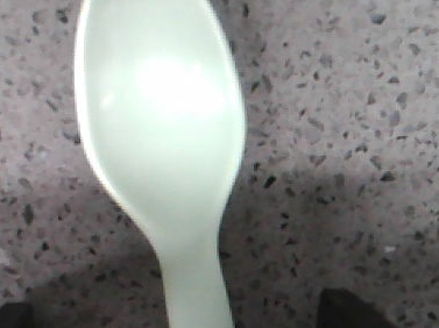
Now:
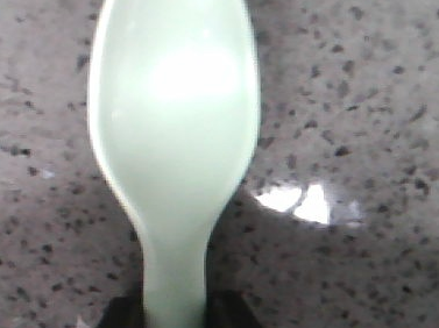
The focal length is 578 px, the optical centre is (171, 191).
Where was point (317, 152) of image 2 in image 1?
[364, 175]
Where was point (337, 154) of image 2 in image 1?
[382, 179]
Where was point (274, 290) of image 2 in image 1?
[308, 304]
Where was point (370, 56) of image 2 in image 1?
[423, 91]
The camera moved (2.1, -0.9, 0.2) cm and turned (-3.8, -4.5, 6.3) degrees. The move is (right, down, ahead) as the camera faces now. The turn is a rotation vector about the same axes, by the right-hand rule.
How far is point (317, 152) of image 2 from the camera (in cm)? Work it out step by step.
In image 1: (364, 175)
Lens distortion: small
Corrected for the turn = (364, 175) rotated by (3.8, 4.5, -6.3) degrees = (412, 111)
Shift in x = 412 - 317 = 95 px
Pixels from centre = 412 - 171 = 241 px
Depth = (focal length * move right - pixels from centre * move ahead) / shift = (578 * 2.1 - 241 * 0.2) / 95 = (1213.8 - 48.2) / 95 = 1165.6 / 95 = 12.3 cm
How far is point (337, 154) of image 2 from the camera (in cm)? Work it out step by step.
In image 1: (382, 179)
Lens distortion: small
Corrected for the turn = (382, 179) rotated by (3.8, 4.5, -6.3) degrees = (431, 113)
Shift in x = 431 - 337 = 94 px
Pixels from centre = 431 - 171 = 260 px
Depth = (focal length * move right - pixels from centre * move ahead) / shift = (578 * 2.1 - 260 * 0.2) / 94 = (1213.8 - 52) / 94 = 1161.8 / 94 = 12.4 cm
